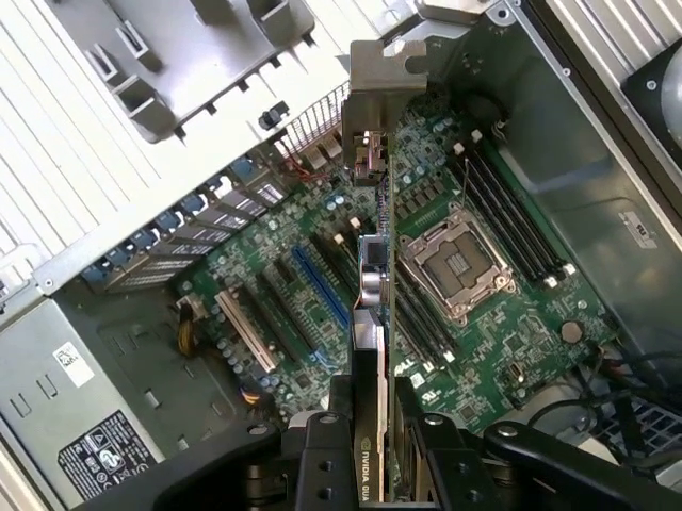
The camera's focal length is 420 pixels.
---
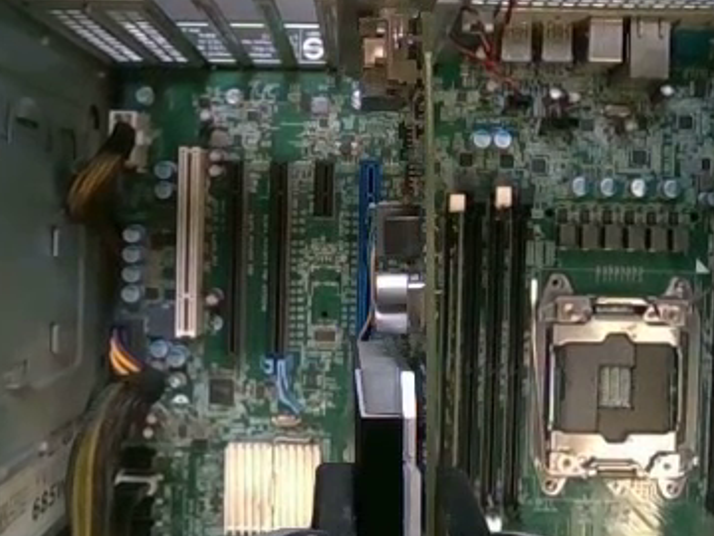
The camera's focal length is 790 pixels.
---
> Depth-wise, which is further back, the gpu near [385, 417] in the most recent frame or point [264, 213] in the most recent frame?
Point [264, 213] in the most recent frame.
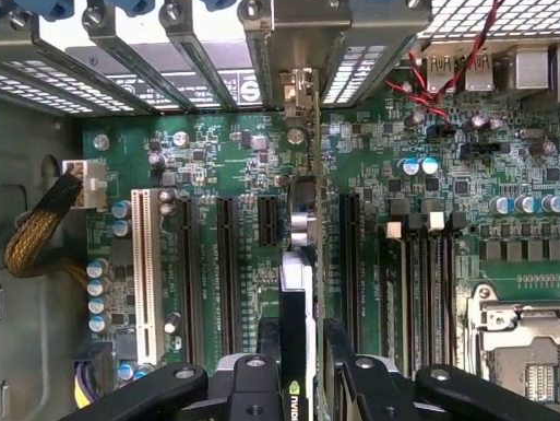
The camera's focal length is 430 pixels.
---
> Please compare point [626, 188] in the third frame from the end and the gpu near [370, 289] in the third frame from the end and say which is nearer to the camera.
The gpu near [370, 289] in the third frame from the end.
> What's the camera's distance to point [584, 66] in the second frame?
Approximately 34.2 cm.
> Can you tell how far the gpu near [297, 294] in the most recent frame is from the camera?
Approximately 14.7 cm.
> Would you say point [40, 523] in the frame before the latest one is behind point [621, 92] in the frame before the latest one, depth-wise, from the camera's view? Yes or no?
No.
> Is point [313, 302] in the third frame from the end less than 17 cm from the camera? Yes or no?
No.
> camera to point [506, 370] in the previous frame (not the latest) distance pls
Approximately 36.3 cm.
